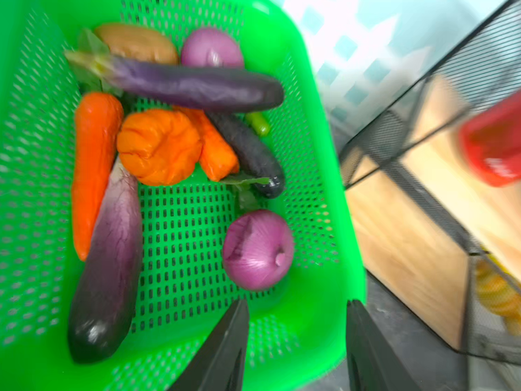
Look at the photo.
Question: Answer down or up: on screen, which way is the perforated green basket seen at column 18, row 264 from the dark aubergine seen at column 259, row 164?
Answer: down

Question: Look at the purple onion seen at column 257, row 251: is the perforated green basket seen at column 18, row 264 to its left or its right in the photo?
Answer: left

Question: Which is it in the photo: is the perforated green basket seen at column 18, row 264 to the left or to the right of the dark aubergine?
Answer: left

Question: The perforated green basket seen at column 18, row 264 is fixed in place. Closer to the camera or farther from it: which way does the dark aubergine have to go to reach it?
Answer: closer

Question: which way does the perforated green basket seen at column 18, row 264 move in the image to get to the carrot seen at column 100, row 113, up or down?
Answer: up

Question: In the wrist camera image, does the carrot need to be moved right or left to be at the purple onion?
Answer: right

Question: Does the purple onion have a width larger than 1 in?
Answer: Yes

